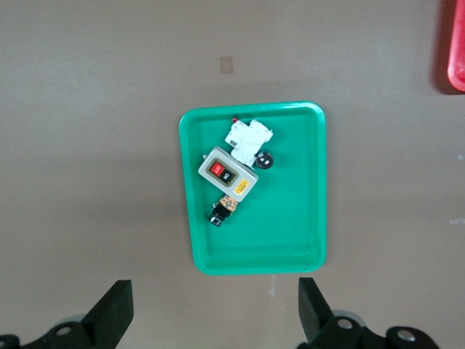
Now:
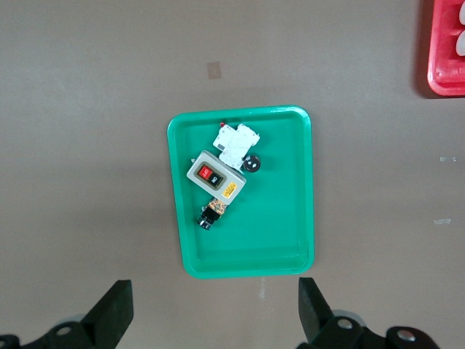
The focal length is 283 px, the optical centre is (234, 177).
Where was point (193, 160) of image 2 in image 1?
[205, 156]
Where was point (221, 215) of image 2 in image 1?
[232, 212]
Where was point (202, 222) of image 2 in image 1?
[213, 218]
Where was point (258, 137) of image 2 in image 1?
[271, 133]
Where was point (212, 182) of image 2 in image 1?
[224, 178]
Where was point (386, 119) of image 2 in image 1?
[403, 116]
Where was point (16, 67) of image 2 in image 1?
[28, 61]
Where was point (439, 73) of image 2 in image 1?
[459, 68]
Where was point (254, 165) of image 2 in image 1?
[267, 162]
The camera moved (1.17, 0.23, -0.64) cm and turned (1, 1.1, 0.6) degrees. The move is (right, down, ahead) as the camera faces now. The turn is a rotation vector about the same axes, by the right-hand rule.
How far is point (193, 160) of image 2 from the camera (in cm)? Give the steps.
Match in image 1: (205, 156)
Lens distortion: small
Without the rotation = (205, 156) rotated by (-1, -1.1, -0.6) degrees = (199, 161)
Shift in x = 199 − 193 = 6 px, too small to triangulate
Estimated depth ≈ 53.0 cm
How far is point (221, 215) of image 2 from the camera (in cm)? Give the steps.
Match in image 1: (232, 212)
Lens distortion: small
Without the rotation = (232, 212) rotated by (-1, -1.1, -0.6) degrees = (227, 217)
Shift in x = 227 − 221 = 6 px, too small to triangulate
Estimated depth ≈ 54.7 cm
